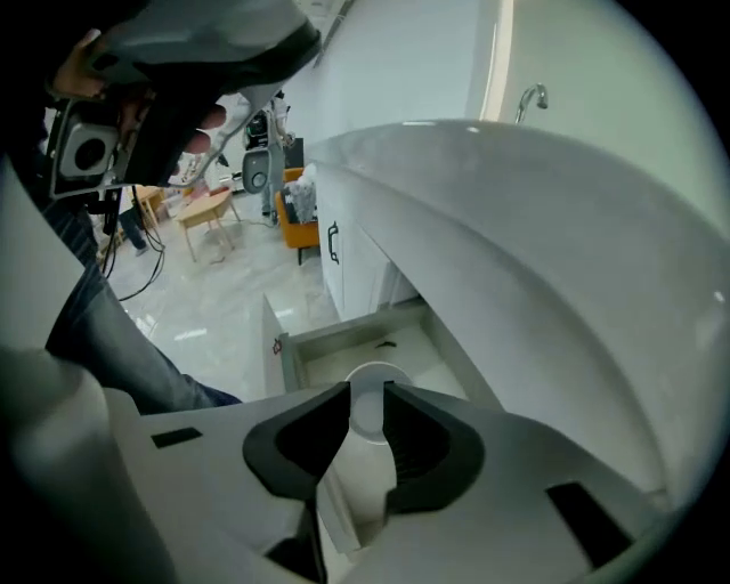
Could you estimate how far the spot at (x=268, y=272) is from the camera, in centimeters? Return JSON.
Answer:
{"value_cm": 118.5}
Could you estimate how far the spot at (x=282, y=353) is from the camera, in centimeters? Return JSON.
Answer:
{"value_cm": 17.8}
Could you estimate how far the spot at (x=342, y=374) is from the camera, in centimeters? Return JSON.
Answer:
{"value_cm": 24.3}
